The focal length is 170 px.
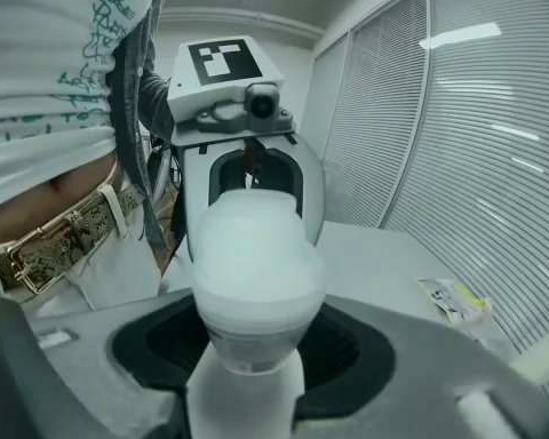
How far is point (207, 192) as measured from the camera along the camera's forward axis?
0.11m

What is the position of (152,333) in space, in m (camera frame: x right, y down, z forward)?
(-0.049, 0.049, 0.055)

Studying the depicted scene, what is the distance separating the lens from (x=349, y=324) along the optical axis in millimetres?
69

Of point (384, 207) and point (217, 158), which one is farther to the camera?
point (384, 207)

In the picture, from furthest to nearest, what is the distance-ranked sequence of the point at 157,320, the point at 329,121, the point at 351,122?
1. the point at 329,121
2. the point at 351,122
3. the point at 157,320

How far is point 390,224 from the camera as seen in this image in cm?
102.3

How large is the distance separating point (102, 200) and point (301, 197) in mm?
160

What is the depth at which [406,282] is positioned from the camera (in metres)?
0.47

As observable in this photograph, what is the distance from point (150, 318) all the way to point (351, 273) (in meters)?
0.50

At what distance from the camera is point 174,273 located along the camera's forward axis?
0.32m

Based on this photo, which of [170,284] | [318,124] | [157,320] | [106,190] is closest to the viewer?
[157,320]

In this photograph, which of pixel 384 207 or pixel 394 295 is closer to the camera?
pixel 394 295

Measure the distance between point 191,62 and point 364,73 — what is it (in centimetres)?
187.9

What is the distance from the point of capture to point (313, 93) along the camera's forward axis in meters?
2.34

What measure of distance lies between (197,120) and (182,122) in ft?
0.07

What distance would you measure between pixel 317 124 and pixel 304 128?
509 millimetres

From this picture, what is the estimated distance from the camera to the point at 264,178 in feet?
0.52

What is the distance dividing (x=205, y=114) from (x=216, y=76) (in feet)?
0.11

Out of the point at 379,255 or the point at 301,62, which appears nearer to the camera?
the point at 379,255

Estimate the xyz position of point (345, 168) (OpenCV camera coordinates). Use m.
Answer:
(0.681, -0.468, 1.544)

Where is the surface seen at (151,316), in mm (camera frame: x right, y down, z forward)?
(-53, 45, 61)

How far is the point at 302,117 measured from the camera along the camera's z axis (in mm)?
2771

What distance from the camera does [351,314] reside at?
0.244 feet
